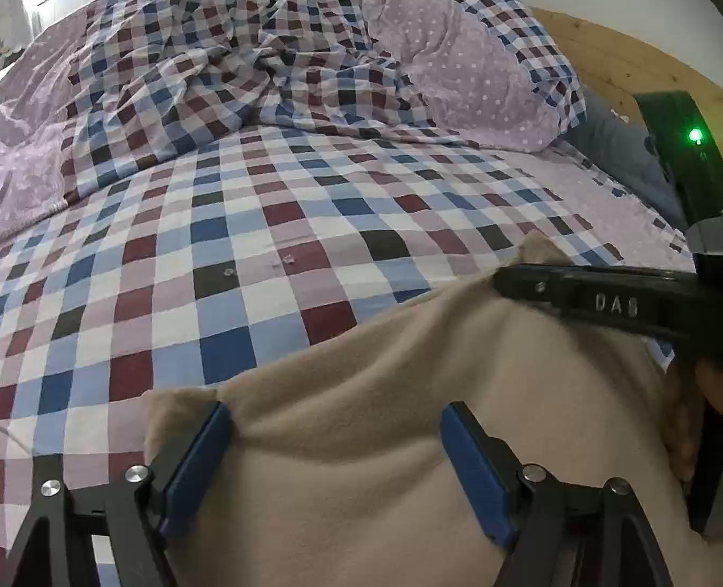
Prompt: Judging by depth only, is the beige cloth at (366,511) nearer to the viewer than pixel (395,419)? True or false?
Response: true

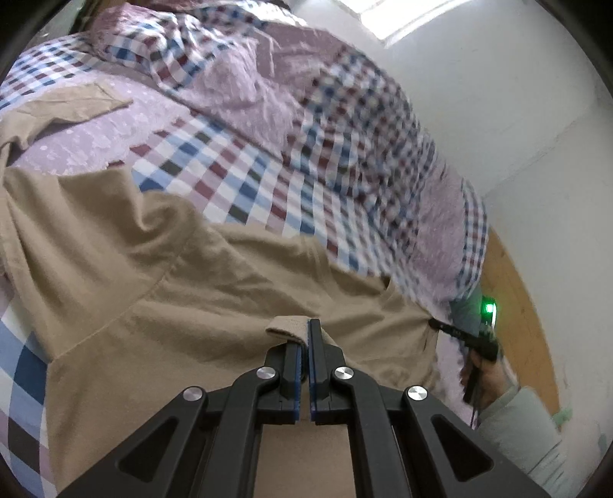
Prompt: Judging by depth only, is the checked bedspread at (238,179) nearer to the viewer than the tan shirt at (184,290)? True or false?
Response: false

